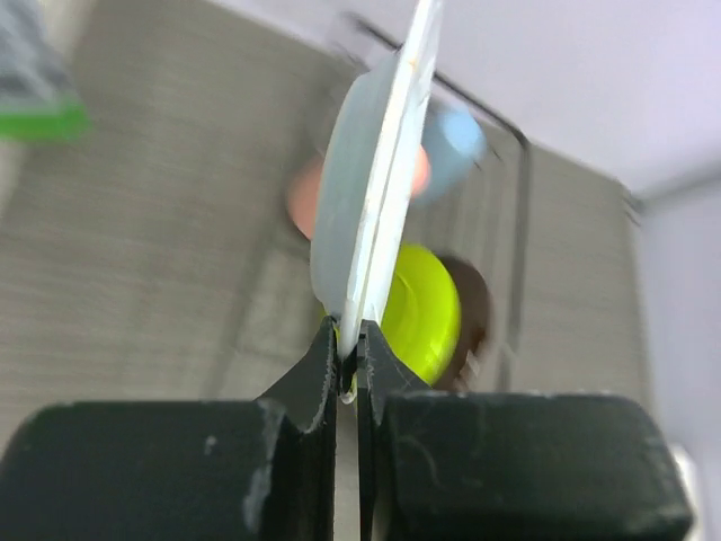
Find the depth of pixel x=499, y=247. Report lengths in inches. 24.0
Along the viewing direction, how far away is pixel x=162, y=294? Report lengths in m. 0.390
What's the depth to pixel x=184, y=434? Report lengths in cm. 3.3
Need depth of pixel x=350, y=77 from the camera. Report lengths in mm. 553
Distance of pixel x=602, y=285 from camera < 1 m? Yes
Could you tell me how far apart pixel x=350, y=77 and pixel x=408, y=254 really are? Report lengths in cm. 27.7
